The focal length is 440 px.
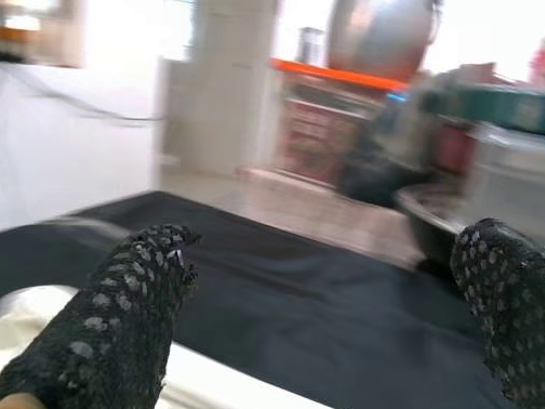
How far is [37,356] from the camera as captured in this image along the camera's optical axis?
0.059 m

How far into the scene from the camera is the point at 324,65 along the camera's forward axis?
1.094m

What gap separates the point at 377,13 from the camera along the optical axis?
1.012 metres

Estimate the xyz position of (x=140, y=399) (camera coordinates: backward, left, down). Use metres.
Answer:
(-0.069, 0.021, 0.031)

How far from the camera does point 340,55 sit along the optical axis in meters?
1.077

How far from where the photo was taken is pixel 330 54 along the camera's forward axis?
1.103m

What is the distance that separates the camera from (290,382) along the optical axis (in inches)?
14.41

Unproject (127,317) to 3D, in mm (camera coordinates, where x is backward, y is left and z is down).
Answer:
(-69, 23, 18)

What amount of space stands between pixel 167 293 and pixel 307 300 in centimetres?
44.5

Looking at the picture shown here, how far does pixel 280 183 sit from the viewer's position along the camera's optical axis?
3.586 ft

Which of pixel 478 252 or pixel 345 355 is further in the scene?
pixel 345 355

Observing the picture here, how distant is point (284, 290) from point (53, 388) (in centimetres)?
47.9

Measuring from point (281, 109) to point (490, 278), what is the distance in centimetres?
104.4

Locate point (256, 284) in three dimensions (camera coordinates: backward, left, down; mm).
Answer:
(-535, 18, 98)

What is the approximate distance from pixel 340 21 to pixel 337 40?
4.5 centimetres

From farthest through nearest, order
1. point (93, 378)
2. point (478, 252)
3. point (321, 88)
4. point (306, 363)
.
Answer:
point (321, 88)
point (306, 363)
point (478, 252)
point (93, 378)

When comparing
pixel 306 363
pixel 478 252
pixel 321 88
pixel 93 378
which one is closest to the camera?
pixel 93 378

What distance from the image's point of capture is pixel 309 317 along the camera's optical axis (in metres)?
0.476

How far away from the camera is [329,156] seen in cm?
105.7

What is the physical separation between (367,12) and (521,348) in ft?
3.522

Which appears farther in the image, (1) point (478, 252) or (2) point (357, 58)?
(2) point (357, 58)

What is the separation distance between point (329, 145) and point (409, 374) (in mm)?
717

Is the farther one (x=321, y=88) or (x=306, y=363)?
(x=321, y=88)
